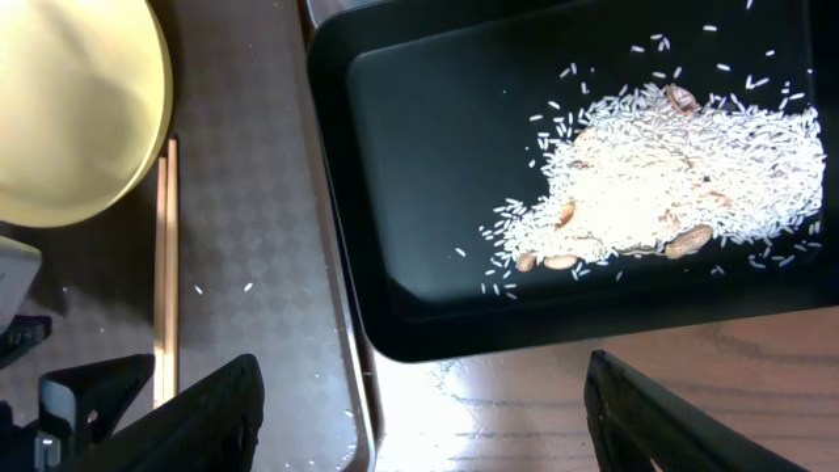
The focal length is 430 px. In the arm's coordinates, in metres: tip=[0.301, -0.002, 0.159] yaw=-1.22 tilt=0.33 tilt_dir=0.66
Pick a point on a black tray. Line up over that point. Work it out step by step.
Black tray: pixel (435, 71)
Spot straight below the gripper: (445, 259)
Gap right in the image ≈ -0.008 m
Gap up in the image ≈ 0.110 m
Image right, in the arm's axes = (cos(yaw), sin(yaw)) = (cos(-1.22), sin(-1.22)) = (0.344, -0.939)
Image up, in the arm's axes = (-sin(yaw), cos(yaw)) = (0.939, 0.344)
Move = gap right × image right + gap up × image up = -0.008 × (0.344, -0.939) + 0.110 × (0.939, 0.344) = (0.101, 0.045) m
Goal = tip + move = (0.301, -0.002) + (0.101, 0.045) = (0.402, 0.043) m
Distance to move = √(0.101² + 0.045²) = 0.111 m
Lined up before the move (within 0.02 m)? 0.111 ≥ 0.02, so no
